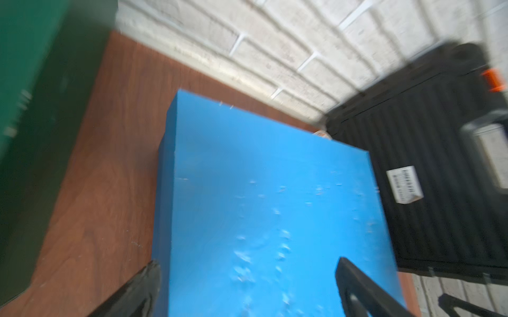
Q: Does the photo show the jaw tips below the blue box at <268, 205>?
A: Yes.
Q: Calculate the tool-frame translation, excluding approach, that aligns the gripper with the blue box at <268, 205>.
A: Aligning the claw with the blue box at <268, 205> in the gripper's frame takes 19 mm right and 31 mm down.
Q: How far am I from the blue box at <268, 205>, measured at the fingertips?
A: The fingertips are 88 mm from the blue box at <268, 205>.
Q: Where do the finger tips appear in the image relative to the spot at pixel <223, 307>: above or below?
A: The finger tips appear above the spot at pixel <223, 307> in the image.
